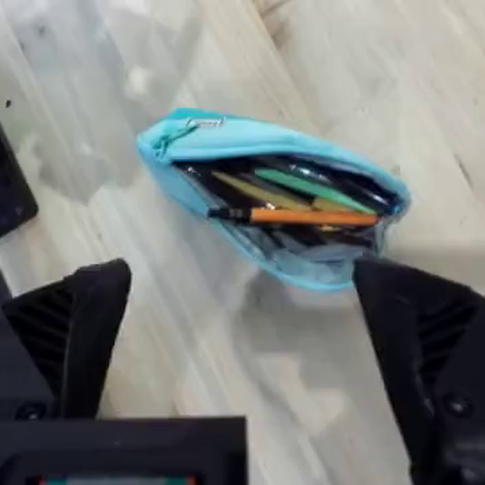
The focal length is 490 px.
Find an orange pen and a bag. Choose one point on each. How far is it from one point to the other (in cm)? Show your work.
Orange pen: at (321, 214), depth: about 39.1 cm
Bag: at (205, 135), depth: about 38.5 cm
Difference across the image: about 11.0 cm
Depth difference = 39.1 - 38.5 = 0.6 cm
Straight-line distance = sqrt(difference across the image^2 + depth difference^2) = sqrt(11.0^2 + 0.6^2) = 11.0 cm
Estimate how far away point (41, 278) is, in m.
0.514
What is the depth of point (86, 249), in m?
0.502
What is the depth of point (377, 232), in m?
0.405
